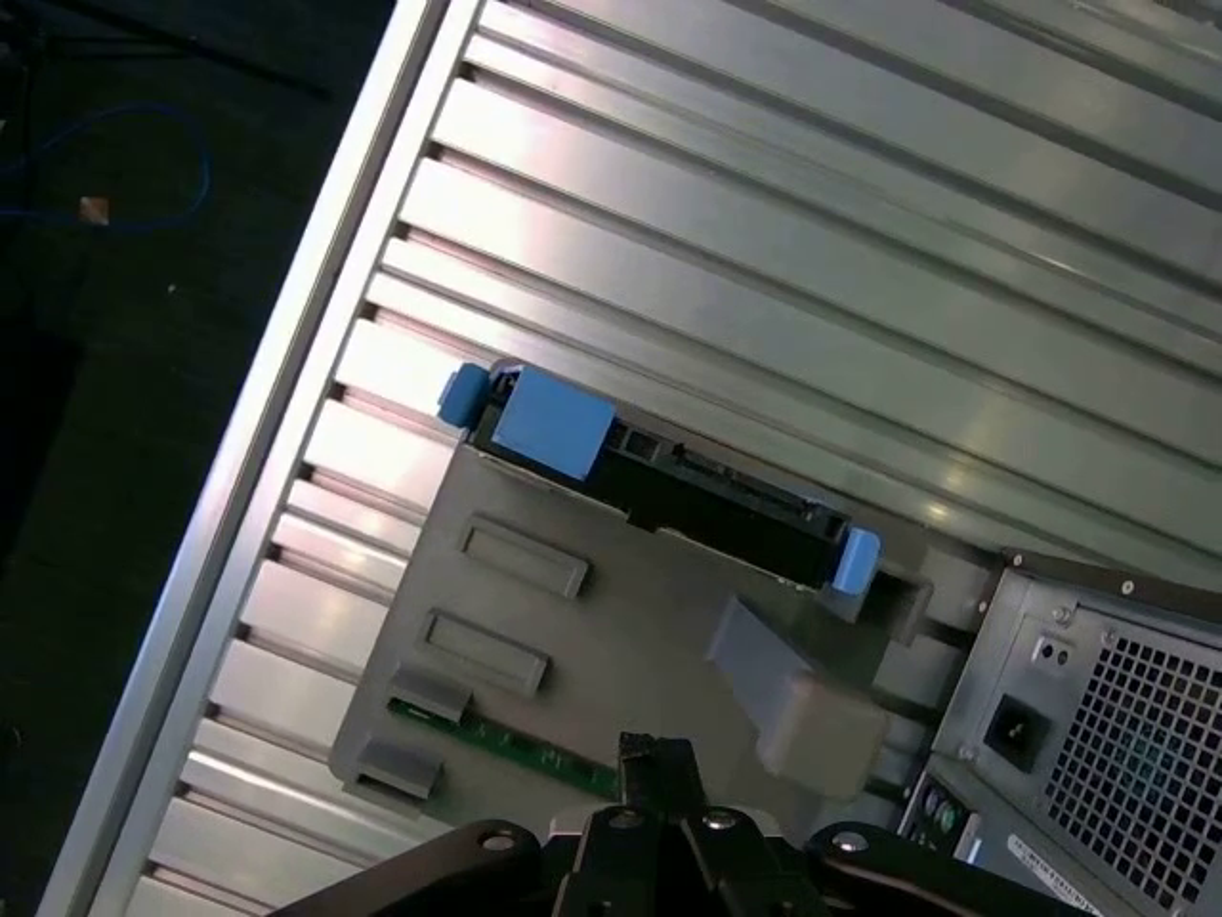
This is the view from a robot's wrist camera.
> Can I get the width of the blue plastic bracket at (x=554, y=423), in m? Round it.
0.03 m
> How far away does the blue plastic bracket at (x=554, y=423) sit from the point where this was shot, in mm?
186 mm
